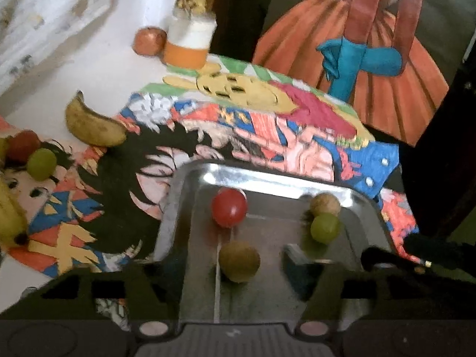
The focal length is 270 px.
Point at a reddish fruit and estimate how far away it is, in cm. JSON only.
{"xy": [148, 39], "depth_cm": 43.9}
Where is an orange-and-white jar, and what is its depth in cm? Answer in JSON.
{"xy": [191, 38], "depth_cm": 40.6}
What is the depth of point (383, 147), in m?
0.34
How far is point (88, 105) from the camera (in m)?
0.29
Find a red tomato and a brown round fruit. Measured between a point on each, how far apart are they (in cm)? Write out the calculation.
Red tomato: at (228, 210), depth ~ 19.8 cm
Brown round fruit: at (239, 261), depth ~ 16.8 cm
Gap across the image ~ 3.0 cm
Depth gap = 19.8 - 16.8 = 3.0 cm
Straight-line distance = sqrt(gap across the image**2 + depth gap**2) = sqrt(3.0**2 + 3.0**2) = 4.2 cm
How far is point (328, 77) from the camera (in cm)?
69.9
